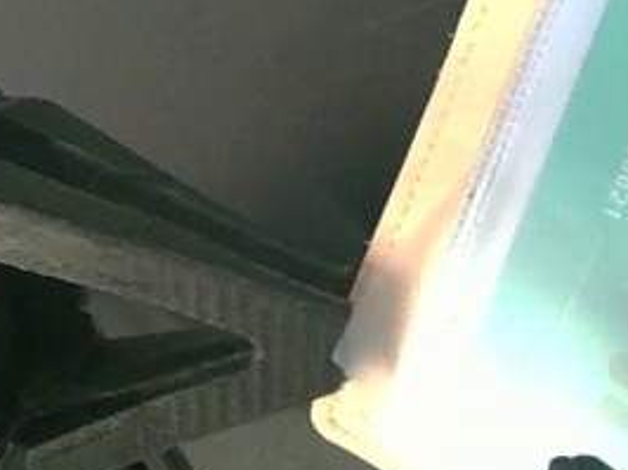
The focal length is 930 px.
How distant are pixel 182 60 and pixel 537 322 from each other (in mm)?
140

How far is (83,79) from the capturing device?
0.285 m

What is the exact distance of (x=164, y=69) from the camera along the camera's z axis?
0.250 meters

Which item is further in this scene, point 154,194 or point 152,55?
point 152,55

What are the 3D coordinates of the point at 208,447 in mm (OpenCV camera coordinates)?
(-25, 51, 224)

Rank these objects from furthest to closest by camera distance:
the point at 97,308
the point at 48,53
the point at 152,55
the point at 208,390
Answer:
the point at 48,53 → the point at 152,55 → the point at 97,308 → the point at 208,390

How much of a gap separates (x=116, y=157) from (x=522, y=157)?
7.4 centimetres

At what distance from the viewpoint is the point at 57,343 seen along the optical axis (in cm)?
17.5

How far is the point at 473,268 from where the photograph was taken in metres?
0.142

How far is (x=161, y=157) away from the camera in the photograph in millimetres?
248

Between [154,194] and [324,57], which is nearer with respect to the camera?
[154,194]

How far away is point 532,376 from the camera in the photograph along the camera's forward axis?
5.33 inches

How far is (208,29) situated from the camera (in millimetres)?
235

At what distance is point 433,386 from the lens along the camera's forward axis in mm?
147

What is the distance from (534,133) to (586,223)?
0.050ft

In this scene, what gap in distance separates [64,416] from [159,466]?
0.087 m

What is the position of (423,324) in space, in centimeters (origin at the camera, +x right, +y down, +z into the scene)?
(1.7, 1.4, 14.7)

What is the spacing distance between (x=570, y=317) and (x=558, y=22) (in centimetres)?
4.2

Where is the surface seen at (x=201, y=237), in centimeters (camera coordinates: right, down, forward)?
(-2.0, 0.0, 16.2)

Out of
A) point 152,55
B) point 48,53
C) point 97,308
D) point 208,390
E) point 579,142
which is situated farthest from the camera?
point 48,53

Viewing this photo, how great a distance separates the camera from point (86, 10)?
287 mm

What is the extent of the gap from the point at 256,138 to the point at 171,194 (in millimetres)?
58

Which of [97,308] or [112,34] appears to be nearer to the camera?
[97,308]
